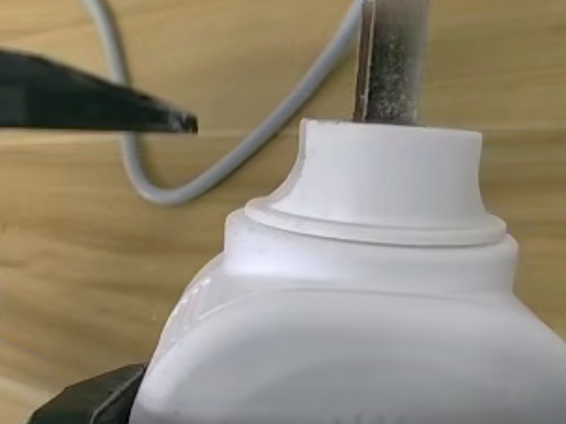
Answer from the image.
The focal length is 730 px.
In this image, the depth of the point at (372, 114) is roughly 0.091 meters.
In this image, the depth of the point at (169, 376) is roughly 0.079 meters.
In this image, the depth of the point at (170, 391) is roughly 0.078 meters.
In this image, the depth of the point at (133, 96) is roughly 0.142 meters.
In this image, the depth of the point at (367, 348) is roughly 0.077 meters.
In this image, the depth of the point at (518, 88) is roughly 0.279 meters.
